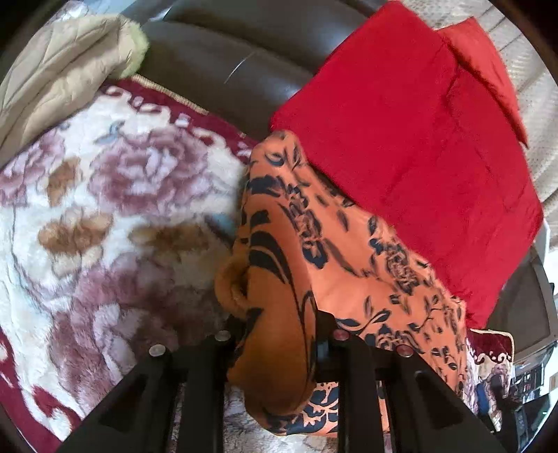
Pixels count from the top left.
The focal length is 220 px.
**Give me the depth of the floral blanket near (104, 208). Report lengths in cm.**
13.6

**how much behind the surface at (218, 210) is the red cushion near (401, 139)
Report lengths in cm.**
14.1

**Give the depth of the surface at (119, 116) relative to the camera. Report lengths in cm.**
20.4

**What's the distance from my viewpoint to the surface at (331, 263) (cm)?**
18.2

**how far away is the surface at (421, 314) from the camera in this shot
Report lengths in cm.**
21.7

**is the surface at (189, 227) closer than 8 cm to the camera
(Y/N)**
N

